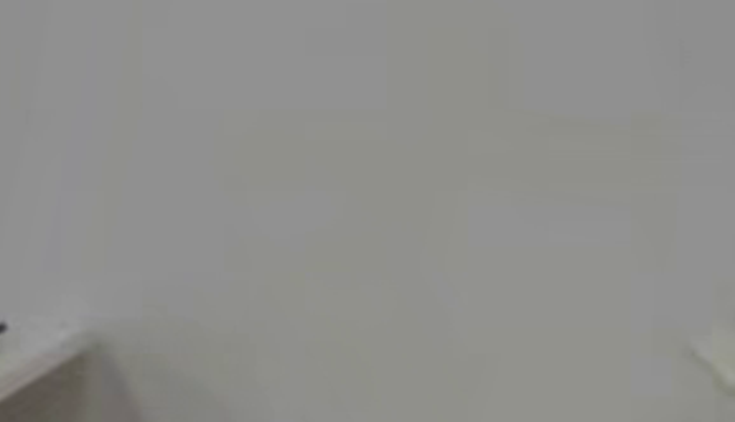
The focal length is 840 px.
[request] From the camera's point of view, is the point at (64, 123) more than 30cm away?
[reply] yes
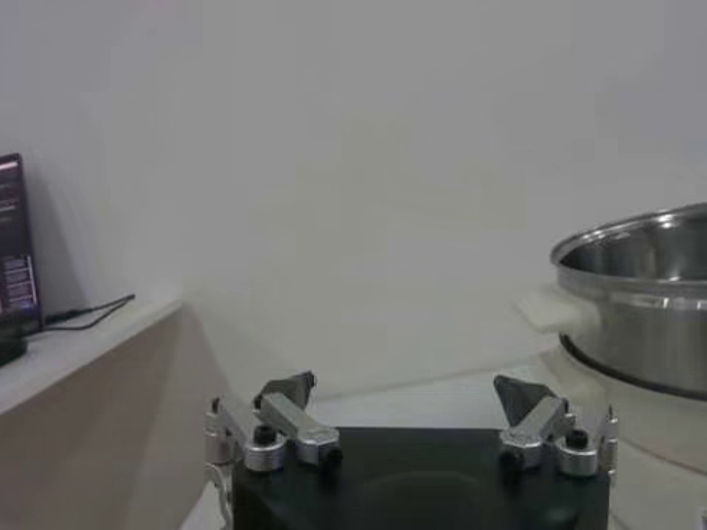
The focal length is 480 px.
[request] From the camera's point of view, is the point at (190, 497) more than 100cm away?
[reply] no
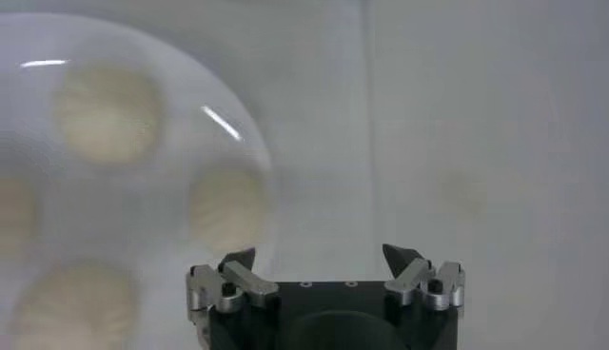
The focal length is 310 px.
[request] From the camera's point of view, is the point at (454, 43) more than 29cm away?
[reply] yes
